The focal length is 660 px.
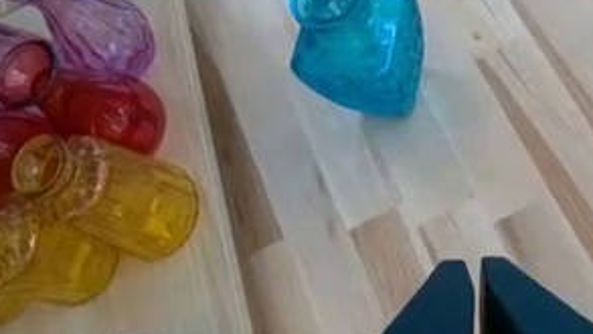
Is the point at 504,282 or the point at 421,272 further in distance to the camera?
the point at 421,272

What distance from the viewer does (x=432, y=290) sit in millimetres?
89

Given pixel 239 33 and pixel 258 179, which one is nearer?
pixel 258 179

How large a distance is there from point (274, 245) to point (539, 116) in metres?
0.208

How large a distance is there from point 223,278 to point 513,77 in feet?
0.784

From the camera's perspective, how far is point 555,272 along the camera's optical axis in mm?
394

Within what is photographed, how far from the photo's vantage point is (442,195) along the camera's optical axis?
1.446ft

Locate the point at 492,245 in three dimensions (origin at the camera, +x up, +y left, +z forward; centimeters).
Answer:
(-5.2, -12.9, 41.6)

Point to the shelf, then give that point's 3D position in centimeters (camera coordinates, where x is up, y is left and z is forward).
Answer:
(225, 266), at (-6.5, 4.4, 44.0)

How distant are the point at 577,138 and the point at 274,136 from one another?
0.731 ft

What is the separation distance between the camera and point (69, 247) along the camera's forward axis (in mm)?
429

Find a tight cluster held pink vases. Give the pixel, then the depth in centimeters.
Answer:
(98, 29), 47.0 centimeters

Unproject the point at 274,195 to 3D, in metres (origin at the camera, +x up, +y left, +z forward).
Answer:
(-0.021, 0.014, 0.493)

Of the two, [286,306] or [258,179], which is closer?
[286,306]

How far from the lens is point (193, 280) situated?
445mm

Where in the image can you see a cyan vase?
[359, 39]

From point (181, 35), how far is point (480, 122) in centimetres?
23.3

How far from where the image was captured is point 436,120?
460mm

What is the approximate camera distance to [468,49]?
1.529 ft

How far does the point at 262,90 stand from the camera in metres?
0.527
